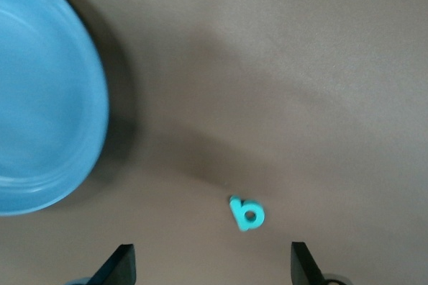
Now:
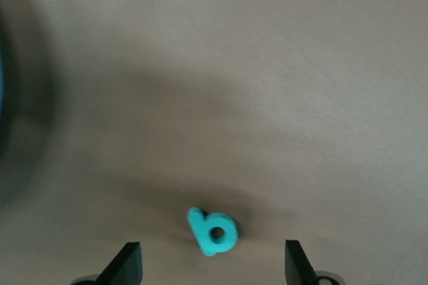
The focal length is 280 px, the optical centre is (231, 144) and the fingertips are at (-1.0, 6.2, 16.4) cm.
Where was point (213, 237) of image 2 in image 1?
[246, 217]
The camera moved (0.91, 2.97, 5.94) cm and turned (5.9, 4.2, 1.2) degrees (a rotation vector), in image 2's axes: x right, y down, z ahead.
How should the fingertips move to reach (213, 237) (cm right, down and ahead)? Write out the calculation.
Match in image 1: (246, 217)
Lens distortion: small, but the parallax is too slight for a reliable depth
Depth by eye ≈ 18.0 cm
Right of the camera = (x − centre x) × depth ÷ focal length = (213 − 231) × 18.0 ÷ 280 = -1.2 cm
Down from the camera = (y − centre y) × depth ÷ focal length = (237 − 144) × 18.0 ÷ 280 = 6.0 cm
From the fingertips = (right, down, depth) − fingertips = (-1.2, 6.0, 18.0) − (-1.0, 6.2, 16.4) = (-0.2, -0.2, 1.6) cm
Between the fingers? no
